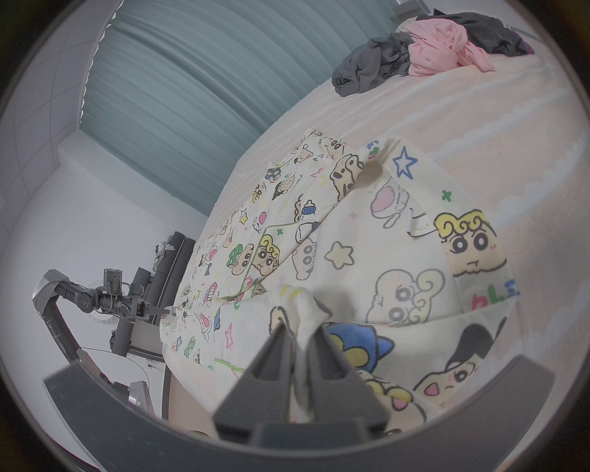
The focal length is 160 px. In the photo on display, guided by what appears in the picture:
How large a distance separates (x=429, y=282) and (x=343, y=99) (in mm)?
469

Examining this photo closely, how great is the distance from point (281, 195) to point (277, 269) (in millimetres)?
130

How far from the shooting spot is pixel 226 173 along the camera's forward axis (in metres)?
1.767

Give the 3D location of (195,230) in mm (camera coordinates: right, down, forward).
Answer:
(-1443, -91, 2086)

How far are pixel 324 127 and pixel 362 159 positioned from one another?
0.250 m

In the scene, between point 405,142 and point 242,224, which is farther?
point 242,224

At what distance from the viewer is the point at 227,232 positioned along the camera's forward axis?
0.380 m

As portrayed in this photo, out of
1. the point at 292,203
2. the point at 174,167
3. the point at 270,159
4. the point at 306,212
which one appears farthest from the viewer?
the point at 174,167

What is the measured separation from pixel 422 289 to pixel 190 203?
8.746ft

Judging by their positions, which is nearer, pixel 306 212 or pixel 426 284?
pixel 426 284

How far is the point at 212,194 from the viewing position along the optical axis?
6.620ft

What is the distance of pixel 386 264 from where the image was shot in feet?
0.316

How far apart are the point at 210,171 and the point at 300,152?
74.57 inches

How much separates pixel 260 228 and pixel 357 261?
185 mm

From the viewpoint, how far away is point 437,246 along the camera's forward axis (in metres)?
0.076

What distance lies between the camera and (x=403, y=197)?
0.110 m

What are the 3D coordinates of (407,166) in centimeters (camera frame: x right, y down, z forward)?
(8.6, -5.4, 10.0)

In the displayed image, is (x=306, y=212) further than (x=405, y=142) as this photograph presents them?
Yes

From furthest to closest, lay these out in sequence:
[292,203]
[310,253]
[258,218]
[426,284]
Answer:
[258,218] > [292,203] > [310,253] > [426,284]

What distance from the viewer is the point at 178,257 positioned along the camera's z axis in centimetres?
174.6

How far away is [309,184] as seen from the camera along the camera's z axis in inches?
8.13

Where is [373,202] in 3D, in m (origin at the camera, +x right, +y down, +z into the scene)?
(0.070, -0.030, 0.130)

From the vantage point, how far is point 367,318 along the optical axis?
0.284ft
